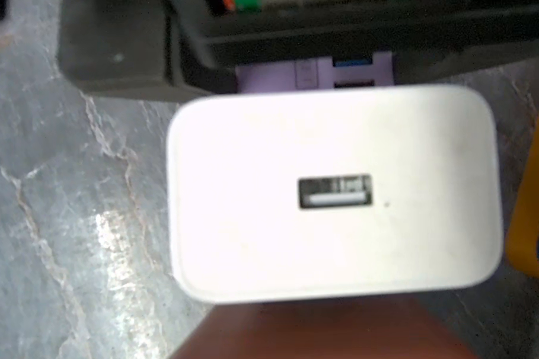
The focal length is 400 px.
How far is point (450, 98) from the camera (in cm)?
6.7
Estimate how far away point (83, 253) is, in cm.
14.8
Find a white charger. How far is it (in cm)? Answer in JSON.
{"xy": [335, 192], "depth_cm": 6.5}
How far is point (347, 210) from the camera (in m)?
0.065
